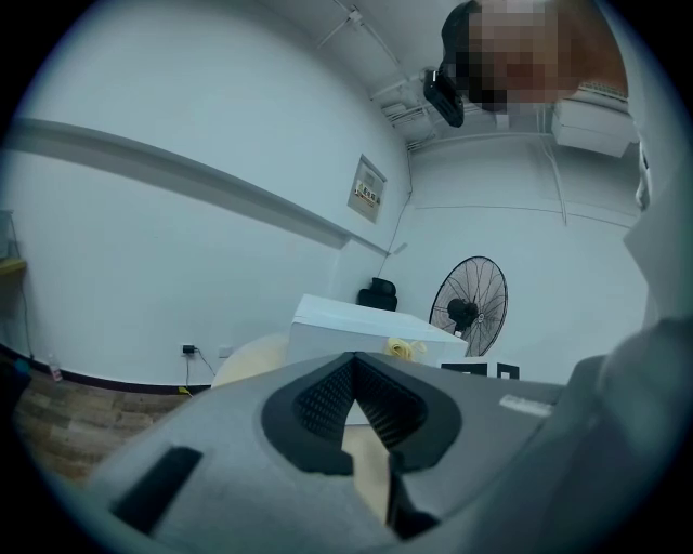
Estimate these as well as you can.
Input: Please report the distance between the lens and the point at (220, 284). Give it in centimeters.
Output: About 88.0 centimeters.
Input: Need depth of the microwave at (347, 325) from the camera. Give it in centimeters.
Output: About 32.9 centimeters.
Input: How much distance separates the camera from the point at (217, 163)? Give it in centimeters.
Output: About 62.3 centimeters.
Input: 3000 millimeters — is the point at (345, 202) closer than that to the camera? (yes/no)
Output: Yes.
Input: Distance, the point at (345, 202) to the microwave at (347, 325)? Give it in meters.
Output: About 1.199 meters.
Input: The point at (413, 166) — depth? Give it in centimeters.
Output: About 195.3 centimeters.
